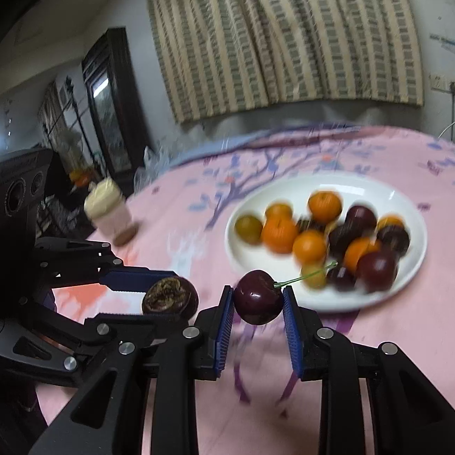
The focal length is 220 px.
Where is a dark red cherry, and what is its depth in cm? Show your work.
Location: (259, 296)
Edge pixels: (240, 278), (273, 319)
Apparent span = √((273 − 240)² + (319 − 278)²) = 53 px
Physical span ≈ 2.8 cm
Depth = focal length × physical span ÷ apparent span = 220 × 2.8 ÷ 53 = 11.6 cm
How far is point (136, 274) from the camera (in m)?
0.130
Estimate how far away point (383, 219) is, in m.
0.226
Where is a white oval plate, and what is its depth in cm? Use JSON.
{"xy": [390, 293], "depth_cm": 15.9}
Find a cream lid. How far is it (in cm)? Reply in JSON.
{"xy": [103, 197], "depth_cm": 31.5}
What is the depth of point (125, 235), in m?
0.371
